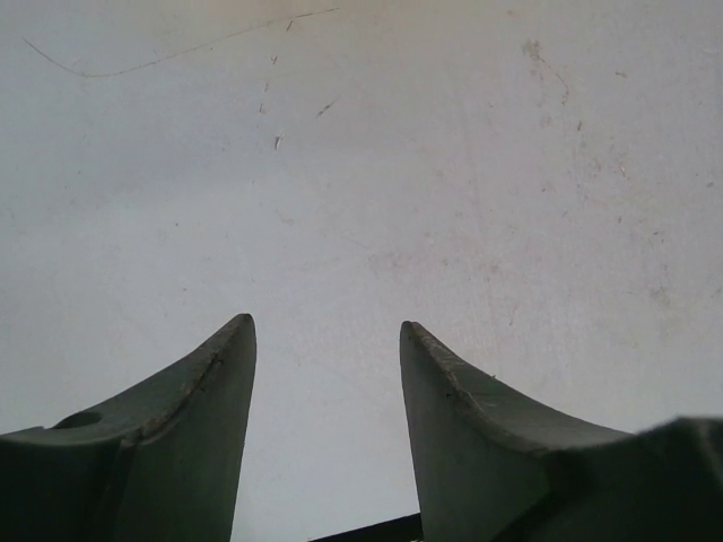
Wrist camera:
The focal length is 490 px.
Operator: The surface at x=385, y=44 and the surface at x=353, y=78: distance?
Robot: 2.6 cm
Operator: Looking at this photo, is the surface at x=128, y=183 or the surface at x=677, y=264 farther from where the picture was taken?
Robot: The surface at x=677, y=264
Operator: Estimate the distance between the camera and the surface at x=442, y=159.
Robot: 28.4 cm
Operator: Could you check which is nearer to the camera, the surface at x=353, y=78 or the surface at x=719, y=217?
Robot: The surface at x=353, y=78
Operator: Determine whether the surface at x=385, y=44 or the surface at x=627, y=378 is closer to the camera.
Robot: The surface at x=385, y=44
